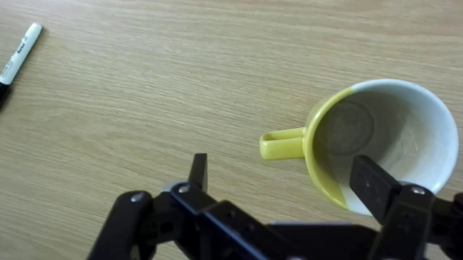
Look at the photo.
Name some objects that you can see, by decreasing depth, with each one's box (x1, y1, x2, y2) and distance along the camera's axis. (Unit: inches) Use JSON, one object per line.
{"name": "white marker pen", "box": [0, 23, 42, 100], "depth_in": 12.2}
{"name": "yellow and white mug", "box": [260, 79, 459, 214], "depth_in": 9.0}

